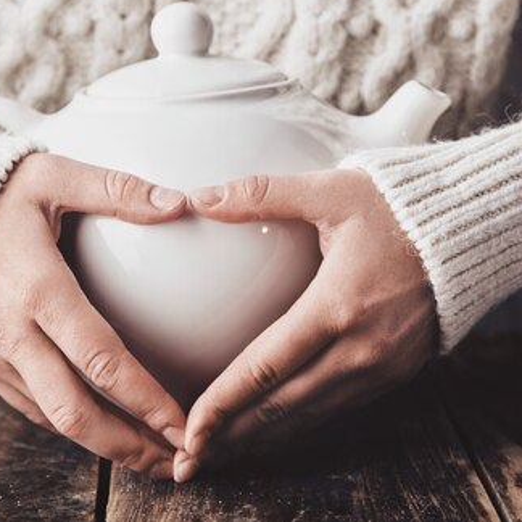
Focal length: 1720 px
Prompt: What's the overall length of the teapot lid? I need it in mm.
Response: 92 mm

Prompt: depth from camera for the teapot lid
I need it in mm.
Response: 788 mm

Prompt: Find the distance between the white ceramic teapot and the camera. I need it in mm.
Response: 753 mm

